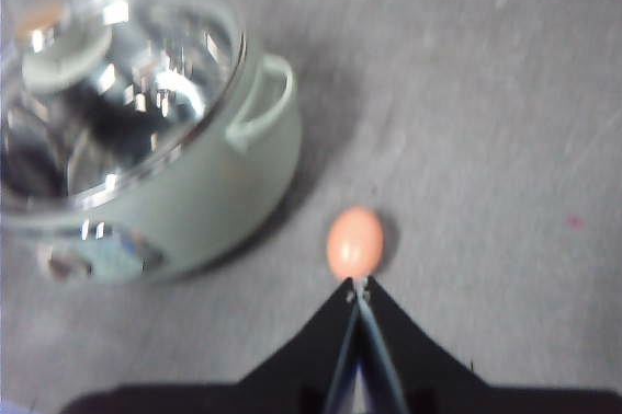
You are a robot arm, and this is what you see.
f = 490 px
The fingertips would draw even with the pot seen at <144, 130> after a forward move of 36.8 cm.
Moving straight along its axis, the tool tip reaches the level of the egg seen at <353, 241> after 21.3 cm.
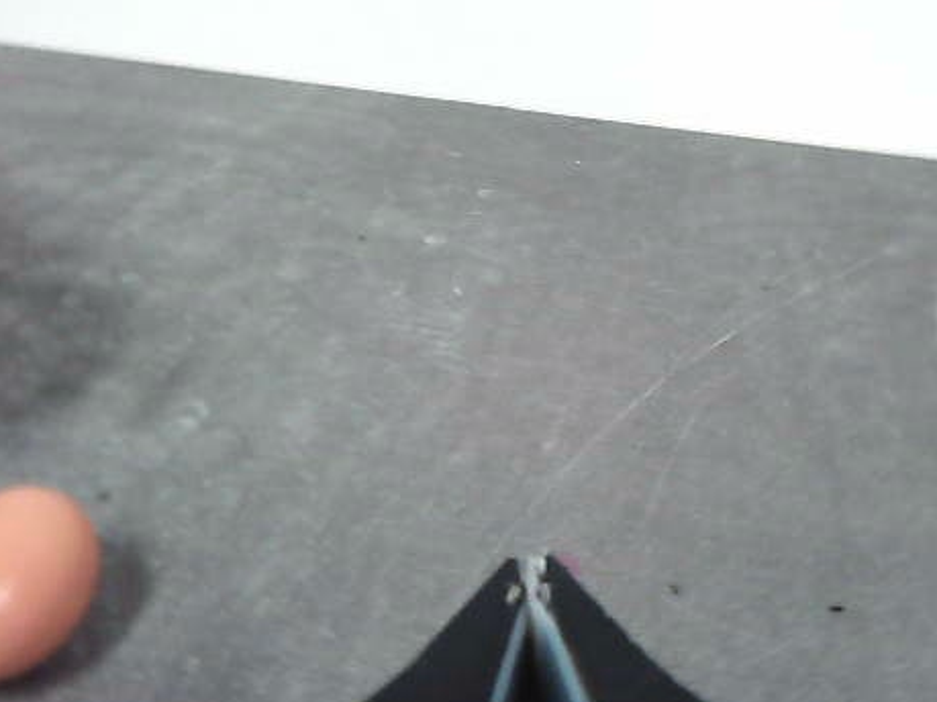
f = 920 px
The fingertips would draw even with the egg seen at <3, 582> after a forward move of 9.0 cm.
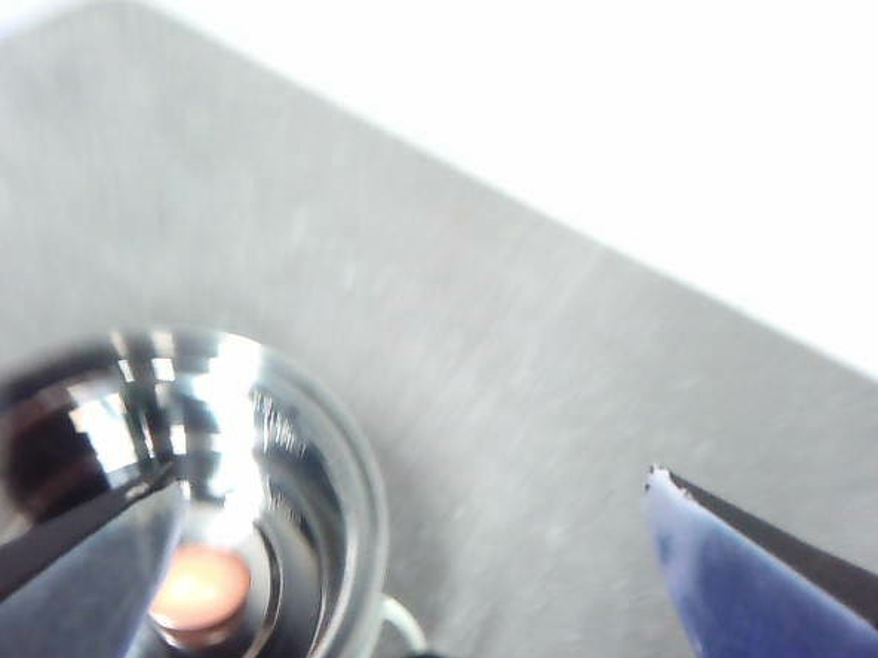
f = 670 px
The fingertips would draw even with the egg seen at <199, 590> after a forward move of 20.7 cm.
